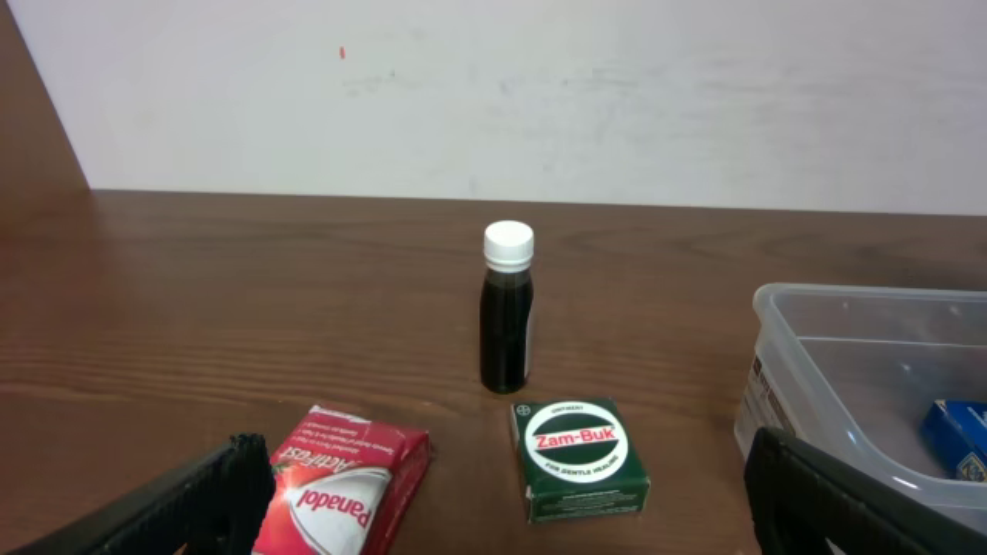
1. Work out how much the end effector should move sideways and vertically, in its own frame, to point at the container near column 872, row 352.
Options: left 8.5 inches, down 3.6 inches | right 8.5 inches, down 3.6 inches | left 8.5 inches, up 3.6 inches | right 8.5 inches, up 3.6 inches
right 8.5 inches, down 3.6 inches
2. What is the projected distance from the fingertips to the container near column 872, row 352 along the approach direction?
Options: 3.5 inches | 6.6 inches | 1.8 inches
6.6 inches
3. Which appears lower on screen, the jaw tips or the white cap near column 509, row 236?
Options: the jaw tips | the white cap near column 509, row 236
the jaw tips
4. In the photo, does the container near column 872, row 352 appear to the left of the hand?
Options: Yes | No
No
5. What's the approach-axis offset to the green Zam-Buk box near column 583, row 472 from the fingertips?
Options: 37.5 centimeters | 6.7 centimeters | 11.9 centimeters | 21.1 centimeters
11.9 centimeters
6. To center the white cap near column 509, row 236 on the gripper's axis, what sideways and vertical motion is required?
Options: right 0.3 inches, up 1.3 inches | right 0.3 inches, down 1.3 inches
right 0.3 inches, down 1.3 inches
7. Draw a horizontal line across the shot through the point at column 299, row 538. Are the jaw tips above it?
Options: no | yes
yes
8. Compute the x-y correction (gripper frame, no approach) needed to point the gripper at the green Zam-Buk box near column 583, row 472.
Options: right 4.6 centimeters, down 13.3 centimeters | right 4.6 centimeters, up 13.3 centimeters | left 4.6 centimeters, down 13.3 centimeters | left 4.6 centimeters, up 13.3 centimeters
right 4.6 centimeters, down 13.3 centimeters
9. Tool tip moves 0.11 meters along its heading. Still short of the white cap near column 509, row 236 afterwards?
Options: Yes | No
Yes
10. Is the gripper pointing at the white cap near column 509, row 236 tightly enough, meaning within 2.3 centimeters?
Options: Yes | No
No
